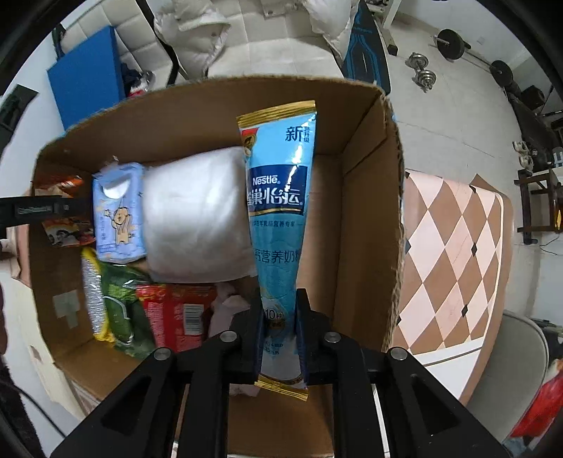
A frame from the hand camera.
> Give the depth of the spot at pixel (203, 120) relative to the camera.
124 millimeters.
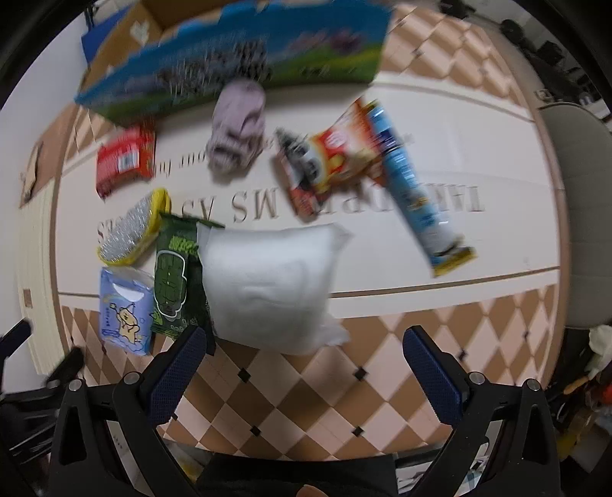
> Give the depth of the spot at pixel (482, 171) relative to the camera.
194 millimeters.
